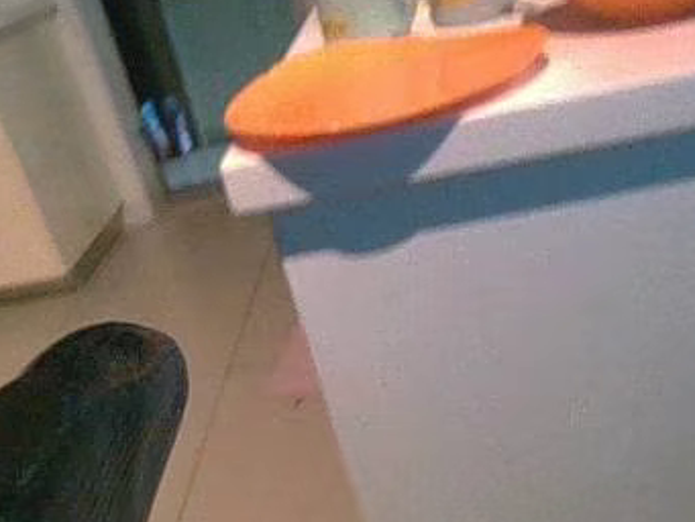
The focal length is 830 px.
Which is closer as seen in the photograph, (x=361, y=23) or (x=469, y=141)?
(x=469, y=141)

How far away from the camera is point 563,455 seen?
63.9 cm

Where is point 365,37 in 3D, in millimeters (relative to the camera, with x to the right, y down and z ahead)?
(17, -190, 721)

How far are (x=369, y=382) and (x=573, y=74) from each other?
25.7cm

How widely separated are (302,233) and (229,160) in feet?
0.23

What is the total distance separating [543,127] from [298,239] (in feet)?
0.57

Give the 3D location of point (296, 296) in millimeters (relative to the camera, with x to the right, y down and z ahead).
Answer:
(-34, 25, 582)

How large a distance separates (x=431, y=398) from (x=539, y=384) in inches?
3.16

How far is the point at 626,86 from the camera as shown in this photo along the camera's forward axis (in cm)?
49.6

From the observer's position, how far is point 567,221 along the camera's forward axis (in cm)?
54.7

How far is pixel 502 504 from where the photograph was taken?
2.175ft

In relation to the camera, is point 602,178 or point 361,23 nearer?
point 602,178

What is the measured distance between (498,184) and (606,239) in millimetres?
85

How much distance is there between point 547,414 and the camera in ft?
2.04

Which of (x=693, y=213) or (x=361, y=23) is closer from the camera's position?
(x=693, y=213)

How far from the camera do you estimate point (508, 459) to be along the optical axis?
2.104 feet

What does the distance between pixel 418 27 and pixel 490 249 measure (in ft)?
1.00

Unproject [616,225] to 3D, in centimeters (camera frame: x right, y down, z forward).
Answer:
(17.8, -2.3, 54.8)

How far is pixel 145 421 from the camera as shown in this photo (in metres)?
0.09

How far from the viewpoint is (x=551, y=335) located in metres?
0.59

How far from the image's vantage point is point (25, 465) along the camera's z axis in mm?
68
